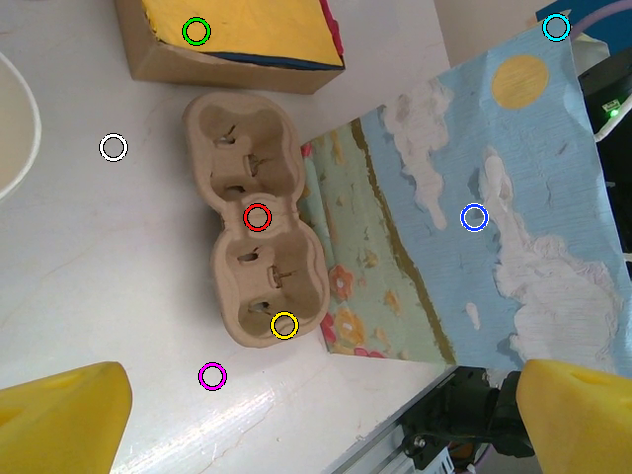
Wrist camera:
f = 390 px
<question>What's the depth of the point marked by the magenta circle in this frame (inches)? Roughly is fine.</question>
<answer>13 in</answer>
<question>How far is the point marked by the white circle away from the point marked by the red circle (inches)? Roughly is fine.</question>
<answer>5 in</answer>
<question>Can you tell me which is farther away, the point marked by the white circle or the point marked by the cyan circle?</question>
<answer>the point marked by the white circle</answer>
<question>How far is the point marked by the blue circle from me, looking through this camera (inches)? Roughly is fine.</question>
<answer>10 in</answer>
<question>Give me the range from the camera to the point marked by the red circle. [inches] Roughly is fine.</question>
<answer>13 in</answer>
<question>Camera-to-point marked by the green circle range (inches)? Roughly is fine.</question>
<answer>12 in</answer>
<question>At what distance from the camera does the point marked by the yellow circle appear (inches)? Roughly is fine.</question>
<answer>13 in</answer>
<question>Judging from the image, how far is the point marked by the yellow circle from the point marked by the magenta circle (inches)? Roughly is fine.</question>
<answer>3 in</answer>
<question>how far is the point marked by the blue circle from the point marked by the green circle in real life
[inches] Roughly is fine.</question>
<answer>10 in</answer>
